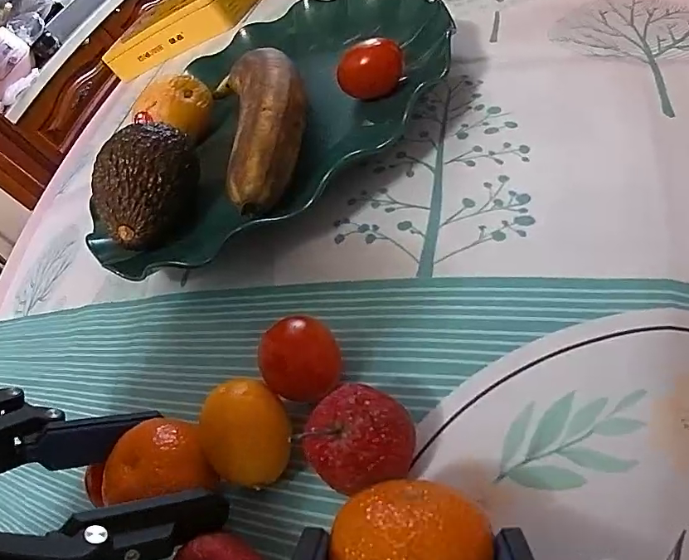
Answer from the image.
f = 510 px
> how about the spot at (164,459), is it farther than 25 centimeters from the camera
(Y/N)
N
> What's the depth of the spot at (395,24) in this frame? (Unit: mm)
Around 284 millimeters.
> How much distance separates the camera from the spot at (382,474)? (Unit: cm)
Somewhere near 13.3 centimeters.
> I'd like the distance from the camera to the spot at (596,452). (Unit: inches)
The depth is 4.9 inches.
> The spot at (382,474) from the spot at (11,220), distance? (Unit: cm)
Close to 152.7 centimeters.
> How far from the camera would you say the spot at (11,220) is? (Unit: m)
Around 1.261 meters.
